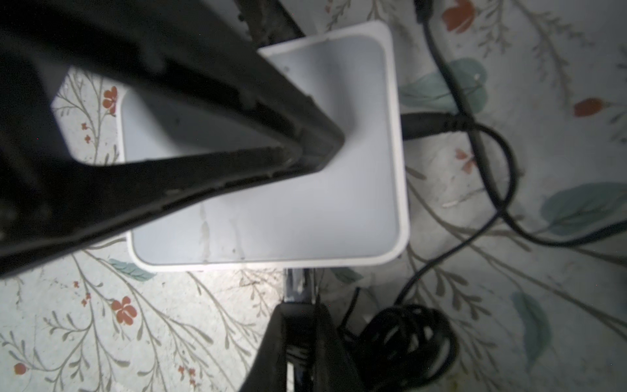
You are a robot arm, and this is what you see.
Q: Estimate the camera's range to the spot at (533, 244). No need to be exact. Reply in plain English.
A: The camera sees the spot at (533, 244) at a depth of 8 centimetres.
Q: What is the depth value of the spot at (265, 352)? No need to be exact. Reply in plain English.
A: Relative to the camera, the spot at (265, 352) sits at a depth of 6 centimetres.
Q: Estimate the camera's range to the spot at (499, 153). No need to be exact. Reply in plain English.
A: In camera coordinates, the spot at (499, 153) has a depth of 8 centimetres.
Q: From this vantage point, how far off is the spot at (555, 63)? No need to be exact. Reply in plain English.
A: The depth at the spot at (555, 63) is 8 centimetres.
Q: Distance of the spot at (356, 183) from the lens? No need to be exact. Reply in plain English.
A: The z-distance from the camera to the spot at (356, 183) is 7 centimetres.
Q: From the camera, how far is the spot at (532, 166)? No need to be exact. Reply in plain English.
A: The z-distance from the camera to the spot at (532, 166) is 8 centimetres.
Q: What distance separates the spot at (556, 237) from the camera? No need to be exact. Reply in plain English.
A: The z-distance from the camera to the spot at (556, 237) is 8 centimetres.
